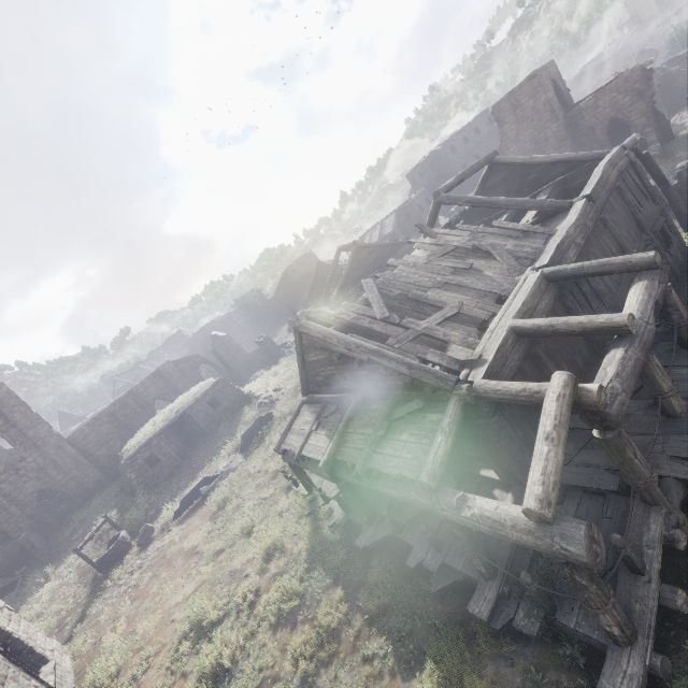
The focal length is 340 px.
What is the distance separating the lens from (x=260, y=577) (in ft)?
40.2

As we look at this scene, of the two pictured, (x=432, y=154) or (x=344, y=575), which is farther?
(x=432, y=154)

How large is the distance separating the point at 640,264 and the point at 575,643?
789cm

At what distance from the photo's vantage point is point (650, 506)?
629 cm

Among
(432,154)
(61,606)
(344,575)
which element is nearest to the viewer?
(344,575)

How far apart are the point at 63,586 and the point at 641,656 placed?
83.4 ft

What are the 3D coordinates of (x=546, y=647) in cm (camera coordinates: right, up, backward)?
(356, -534, -605)

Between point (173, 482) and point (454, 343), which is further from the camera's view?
point (173, 482)

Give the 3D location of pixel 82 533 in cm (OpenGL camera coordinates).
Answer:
(-1755, -1272, -2306)

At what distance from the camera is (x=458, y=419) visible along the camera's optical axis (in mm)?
7727

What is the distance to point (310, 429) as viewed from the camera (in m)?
12.8

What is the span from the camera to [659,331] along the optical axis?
39.9 ft

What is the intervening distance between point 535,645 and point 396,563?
4.06 meters

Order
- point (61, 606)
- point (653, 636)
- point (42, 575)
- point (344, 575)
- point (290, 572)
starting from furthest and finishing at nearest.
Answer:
point (42, 575), point (61, 606), point (290, 572), point (344, 575), point (653, 636)

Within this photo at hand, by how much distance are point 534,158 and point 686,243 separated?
321 inches

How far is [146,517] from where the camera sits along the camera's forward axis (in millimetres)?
20625

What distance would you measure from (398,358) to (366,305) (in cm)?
290

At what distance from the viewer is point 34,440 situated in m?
26.0

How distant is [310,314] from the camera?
33.8 meters

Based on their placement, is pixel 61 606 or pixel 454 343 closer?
pixel 454 343

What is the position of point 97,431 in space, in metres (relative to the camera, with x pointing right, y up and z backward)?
(-20.51, -7.28, -28.59)

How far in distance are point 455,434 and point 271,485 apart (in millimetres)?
12342

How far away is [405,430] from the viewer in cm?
873
